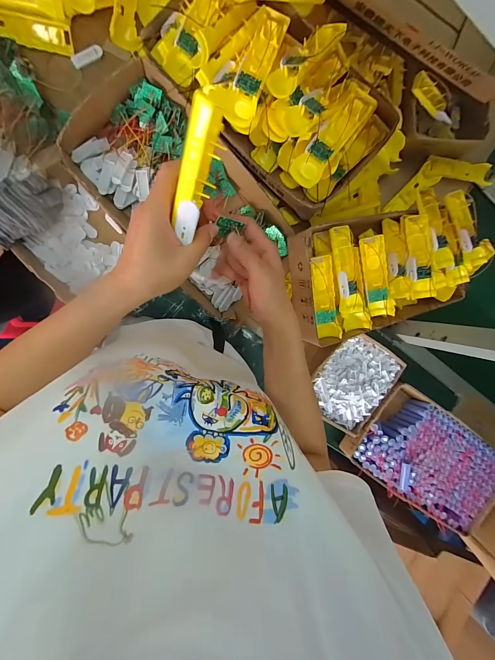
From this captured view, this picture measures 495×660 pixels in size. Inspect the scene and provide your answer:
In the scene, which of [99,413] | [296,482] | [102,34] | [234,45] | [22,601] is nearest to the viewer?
[22,601]

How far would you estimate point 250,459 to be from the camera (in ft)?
0.799

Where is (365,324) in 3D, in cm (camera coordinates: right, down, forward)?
(23.2, -1.1, 60.4)

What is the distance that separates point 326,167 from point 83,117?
1.350ft

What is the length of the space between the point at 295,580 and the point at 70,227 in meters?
0.618

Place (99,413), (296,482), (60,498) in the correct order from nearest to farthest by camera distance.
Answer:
(60,498), (99,413), (296,482)

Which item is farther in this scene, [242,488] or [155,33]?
[155,33]

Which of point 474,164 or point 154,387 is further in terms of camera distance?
point 474,164

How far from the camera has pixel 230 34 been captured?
18.58 inches

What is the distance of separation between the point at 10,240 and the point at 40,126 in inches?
8.25

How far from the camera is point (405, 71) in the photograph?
614mm

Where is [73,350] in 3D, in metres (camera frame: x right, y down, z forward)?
(-0.178, 0.021, 0.299)

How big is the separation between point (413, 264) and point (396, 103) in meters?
0.353

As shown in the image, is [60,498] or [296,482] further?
[296,482]

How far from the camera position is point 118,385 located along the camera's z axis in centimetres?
23.4

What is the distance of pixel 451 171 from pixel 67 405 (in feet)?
2.836

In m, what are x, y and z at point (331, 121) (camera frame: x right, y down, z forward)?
(0.133, -0.334, 0.481)

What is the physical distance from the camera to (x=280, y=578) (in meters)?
0.187

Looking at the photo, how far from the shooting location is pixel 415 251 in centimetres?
58.5

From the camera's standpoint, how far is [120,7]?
0.509m

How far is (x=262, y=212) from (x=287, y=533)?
1.735ft

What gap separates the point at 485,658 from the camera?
45.56 inches

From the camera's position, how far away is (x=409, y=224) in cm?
58.6
